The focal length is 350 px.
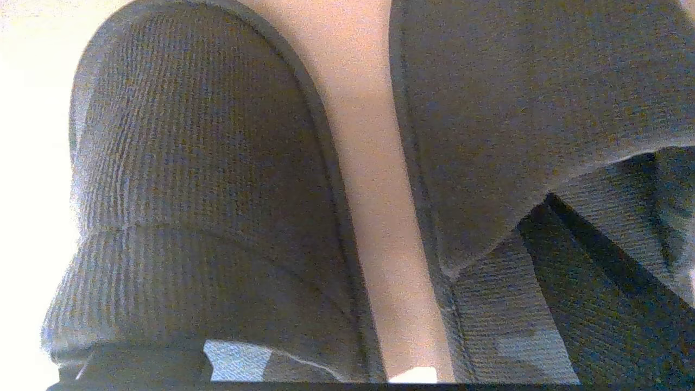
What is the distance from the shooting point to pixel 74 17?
0.153 metres

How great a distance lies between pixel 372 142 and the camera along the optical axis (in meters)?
0.147

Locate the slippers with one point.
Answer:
[206, 178]

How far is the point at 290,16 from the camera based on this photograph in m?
0.145

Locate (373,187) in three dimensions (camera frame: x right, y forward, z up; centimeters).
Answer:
(1.0, 14.6, 0.4)

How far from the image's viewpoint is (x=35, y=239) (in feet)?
0.494

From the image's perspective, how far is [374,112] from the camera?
14.6 cm

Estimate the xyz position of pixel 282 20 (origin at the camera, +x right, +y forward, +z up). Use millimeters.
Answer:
(-28, 145, 74)

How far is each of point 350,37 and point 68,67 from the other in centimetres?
12.6

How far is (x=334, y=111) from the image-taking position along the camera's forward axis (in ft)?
0.482

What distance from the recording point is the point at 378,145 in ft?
0.481

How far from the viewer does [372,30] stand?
142 mm
